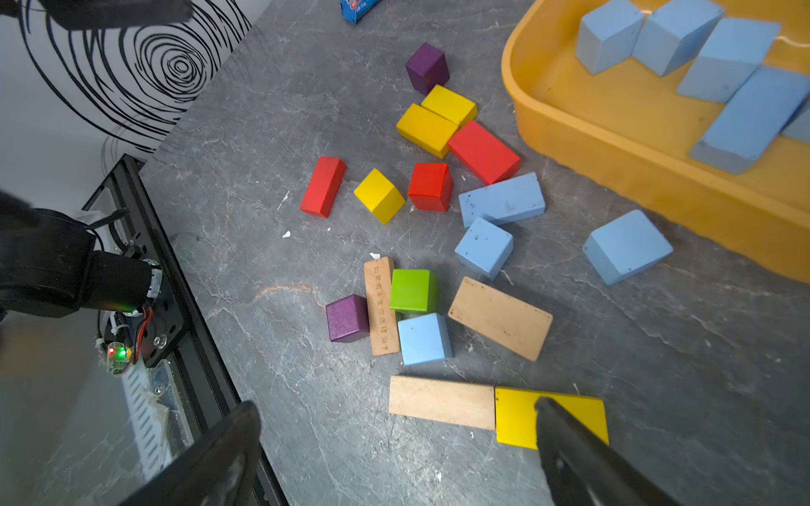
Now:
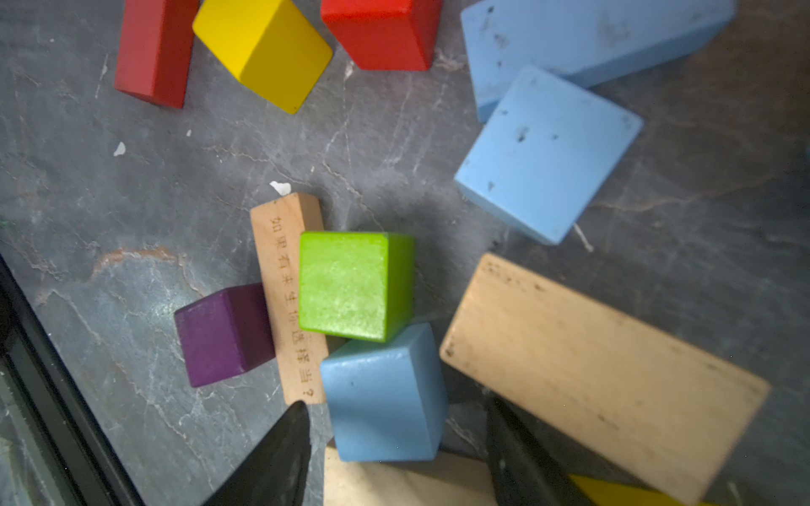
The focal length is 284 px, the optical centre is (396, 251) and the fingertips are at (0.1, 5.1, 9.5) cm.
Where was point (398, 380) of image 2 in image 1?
[432, 325]
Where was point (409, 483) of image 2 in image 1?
[433, 384]
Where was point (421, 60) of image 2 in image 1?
[443, 208]
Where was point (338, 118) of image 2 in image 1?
[406, 227]
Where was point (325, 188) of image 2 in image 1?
[397, 256]
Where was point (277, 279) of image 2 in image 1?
[374, 294]
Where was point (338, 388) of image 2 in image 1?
[405, 331]
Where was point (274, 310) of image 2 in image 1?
[371, 308]
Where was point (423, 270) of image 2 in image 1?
[441, 293]
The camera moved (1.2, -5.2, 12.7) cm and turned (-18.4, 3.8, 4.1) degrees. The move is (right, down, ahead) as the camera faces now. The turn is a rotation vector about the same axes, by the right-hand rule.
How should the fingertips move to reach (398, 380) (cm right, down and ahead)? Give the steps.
Match in image 1: (432, 325)
Lens distortion: small
Without the rotation = (432, 325) rotated by (18.4, -3.8, -4.1) degrees = (414, 230)
Shift in y = 230 − 380 = -150 px
Pixels from centre = 230 − 251 = -21 px
Depth = (focal length × move down − pixels from centre × move ahead) ÷ shift = (284 × (-5.2) − (-21) × 12.7) ÷ (-150) = (-1476.8 − (-266.7)) ÷ (-150) = -1210.1 ÷ (-150) = 8.1 cm
Right of the camera ≈ 0.1 cm
Down from the camera ≈ 3.4 cm
From the fingertips = (right, down, depth) − fingertips = (0.1, 3.4, 8.1) − (0.1, 5.1, 9.5) = (0.0, -1.7, -1.4) cm
Between the fingers? no
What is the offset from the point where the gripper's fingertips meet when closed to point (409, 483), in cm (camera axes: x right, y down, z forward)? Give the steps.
Match in image 1: (433, 384)
Lens distortion: small
Without the rotation = (433, 384) rotated by (18.4, -3.8, -4.1) degrees = (417, 282)
Shift in y = 282 − 483 = -201 px
Pixels from centre = 282 − 251 = 31 px
Depth = (focal length × move down − pixels from centre × move ahead) ÷ shift = (284 × (-5.2) − 31 × 12.7) ÷ (-201) = (-1476.8 − 393.7) ÷ (-201) = -1870.5 ÷ (-201) = 9.3 cm
Right of the camera ≈ 0.4 cm
Down from the camera ≈ 7.1 cm
From the fingertips = (right, down, depth) − fingertips = (0.4, 7.1, 9.3) − (0.1, 5.1, 9.5) = (0.3, 2.0, -0.2) cm
Between the fingers? maybe
